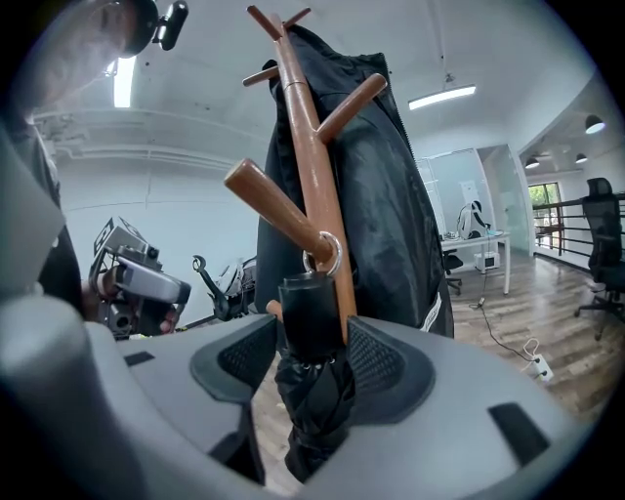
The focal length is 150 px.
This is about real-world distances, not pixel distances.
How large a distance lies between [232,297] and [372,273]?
75.41 inches

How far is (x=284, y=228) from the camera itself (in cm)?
9.0

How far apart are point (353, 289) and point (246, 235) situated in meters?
3.183

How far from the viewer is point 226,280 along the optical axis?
1600 mm

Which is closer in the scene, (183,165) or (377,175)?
(377,175)

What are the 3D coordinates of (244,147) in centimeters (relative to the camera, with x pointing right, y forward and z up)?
(-141.5, 261.1, 206.8)

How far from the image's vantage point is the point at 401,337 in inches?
2.12

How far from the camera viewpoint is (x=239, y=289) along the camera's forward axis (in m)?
1.628

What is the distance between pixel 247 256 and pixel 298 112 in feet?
10.262

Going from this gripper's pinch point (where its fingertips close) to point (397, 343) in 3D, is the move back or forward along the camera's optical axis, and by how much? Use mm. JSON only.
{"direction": "back", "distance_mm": 56}

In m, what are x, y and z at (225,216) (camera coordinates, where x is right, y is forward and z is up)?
(-1.700, 2.619, 0.584)

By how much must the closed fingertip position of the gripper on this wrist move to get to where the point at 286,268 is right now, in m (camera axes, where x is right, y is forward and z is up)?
(-0.034, 0.129, 0.017)

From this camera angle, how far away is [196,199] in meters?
2.194

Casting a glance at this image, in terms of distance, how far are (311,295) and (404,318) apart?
0.090 metres

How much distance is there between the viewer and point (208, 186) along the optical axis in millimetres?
2355

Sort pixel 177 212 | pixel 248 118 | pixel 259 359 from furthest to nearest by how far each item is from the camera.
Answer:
pixel 248 118 → pixel 177 212 → pixel 259 359

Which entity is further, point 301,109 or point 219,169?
point 219,169

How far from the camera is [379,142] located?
12.5 cm

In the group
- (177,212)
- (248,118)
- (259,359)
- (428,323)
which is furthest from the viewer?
(248,118)

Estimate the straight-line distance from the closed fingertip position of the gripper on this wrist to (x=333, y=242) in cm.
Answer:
6.1

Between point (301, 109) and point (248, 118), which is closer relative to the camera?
point (301, 109)

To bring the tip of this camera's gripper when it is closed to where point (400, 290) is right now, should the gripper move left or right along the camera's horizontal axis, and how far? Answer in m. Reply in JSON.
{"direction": "right", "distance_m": 0.082}

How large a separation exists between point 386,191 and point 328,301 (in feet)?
0.343

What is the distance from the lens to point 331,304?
0.305 feet

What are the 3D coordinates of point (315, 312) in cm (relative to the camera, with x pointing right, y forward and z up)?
(0.3, 8.8, -4.1)

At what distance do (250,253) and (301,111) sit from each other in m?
3.158

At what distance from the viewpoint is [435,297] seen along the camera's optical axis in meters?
0.120
